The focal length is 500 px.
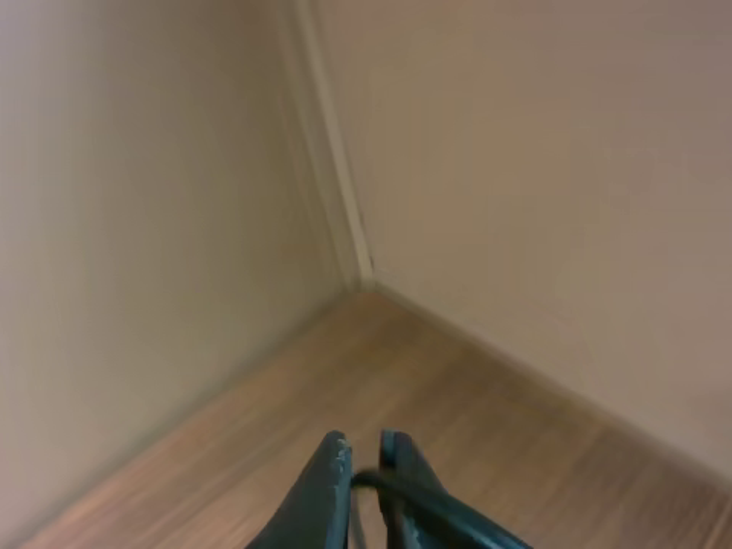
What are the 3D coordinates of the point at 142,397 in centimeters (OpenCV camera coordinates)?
(-26.9, 14.8, 59.7)

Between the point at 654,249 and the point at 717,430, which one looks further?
the point at 717,430

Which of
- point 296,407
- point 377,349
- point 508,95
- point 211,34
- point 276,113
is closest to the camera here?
point 508,95

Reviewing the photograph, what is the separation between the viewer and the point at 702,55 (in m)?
0.272

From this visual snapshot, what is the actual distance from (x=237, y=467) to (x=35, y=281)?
0.289m

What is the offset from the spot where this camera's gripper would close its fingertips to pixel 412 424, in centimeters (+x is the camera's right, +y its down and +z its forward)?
(5.3, 13.7, 47.1)

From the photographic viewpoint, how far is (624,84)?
0.315 metres

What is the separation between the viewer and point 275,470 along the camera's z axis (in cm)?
55.7

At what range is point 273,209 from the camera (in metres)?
0.621

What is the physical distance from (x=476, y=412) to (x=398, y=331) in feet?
0.535

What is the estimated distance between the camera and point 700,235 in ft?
1.093

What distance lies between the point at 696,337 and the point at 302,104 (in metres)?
0.459

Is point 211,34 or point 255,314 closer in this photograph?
point 211,34

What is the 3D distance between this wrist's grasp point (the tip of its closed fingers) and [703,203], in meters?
0.324

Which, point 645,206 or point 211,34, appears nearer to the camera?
point 645,206

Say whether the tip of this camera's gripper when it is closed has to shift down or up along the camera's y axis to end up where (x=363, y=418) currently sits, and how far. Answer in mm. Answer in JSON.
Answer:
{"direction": "down", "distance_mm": 136}

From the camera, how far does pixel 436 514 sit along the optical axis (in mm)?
61

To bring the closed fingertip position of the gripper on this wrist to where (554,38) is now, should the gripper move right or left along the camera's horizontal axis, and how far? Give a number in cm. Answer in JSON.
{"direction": "right", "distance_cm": 12.8}

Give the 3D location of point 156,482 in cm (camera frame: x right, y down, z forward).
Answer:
(-24.3, 24.2, 57.3)

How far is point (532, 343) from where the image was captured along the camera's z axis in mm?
550

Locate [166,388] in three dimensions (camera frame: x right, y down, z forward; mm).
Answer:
(-247, 141, 615)

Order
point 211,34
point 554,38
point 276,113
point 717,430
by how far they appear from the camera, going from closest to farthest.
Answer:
point 554,38 < point 717,430 < point 211,34 < point 276,113

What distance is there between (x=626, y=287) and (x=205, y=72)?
1.467ft

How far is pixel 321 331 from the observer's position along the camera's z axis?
709 mm

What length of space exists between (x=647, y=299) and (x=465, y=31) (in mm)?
260

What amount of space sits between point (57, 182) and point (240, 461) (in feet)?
1.158

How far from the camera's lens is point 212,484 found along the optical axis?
559mm
